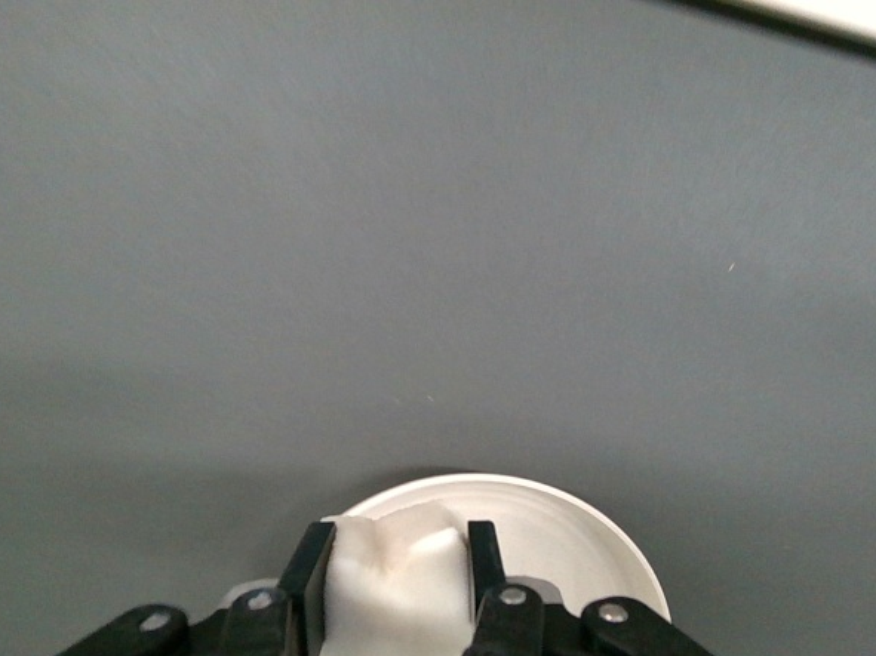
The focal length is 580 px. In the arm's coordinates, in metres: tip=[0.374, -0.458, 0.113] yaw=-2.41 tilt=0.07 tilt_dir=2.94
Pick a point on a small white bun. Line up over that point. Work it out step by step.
Small white bun: pixel (393, 591)
Where the gripper would land: (402, 578)
Offset right in the picture ≈ -0.002 m
Offset up in the picture ≈ 0.008 m (measured in the arm's xy plane; from this camera angle, the point appears below the landing spot)
Picture right, in the arm's axes = (cos(yaw), sin(yaw)) = (cos(-2.41), sin(-2.41)) = (-0.744, -0.668)
Picture up, in the arm's axes = (-sin(yaw), cos(yaw)) = (0.668, -0.744)
Move = offset right × picture right + offset up × picture up = -0.002 × (-0.744, -0.668) + 0.008 × (0.668, -0.744) = (0.007, -0.005) m
Goal = tip + move = (0.374, -0.458) + (0.007, -0.005) = (0.381, -0.463) m
Length of the move = √(0.007² + (-0.005)²) = 0.009 m
Lined up before the move (within 0.02 m)? 0.009 < 0.02, so yes
